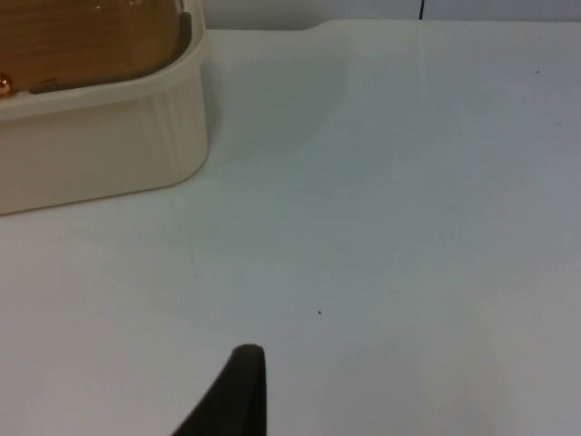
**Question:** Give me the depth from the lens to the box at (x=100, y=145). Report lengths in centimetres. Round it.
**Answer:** 49 centimetres

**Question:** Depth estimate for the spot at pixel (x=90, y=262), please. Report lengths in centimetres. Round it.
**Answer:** 50 centimetres

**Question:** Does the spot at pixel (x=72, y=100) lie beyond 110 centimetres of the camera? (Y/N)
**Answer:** N

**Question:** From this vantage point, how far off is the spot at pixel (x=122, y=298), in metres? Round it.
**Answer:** 0.47 metres

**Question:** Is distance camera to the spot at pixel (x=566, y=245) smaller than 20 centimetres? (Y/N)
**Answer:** N

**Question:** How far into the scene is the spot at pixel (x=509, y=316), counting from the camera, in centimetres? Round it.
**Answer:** 44 centimetres

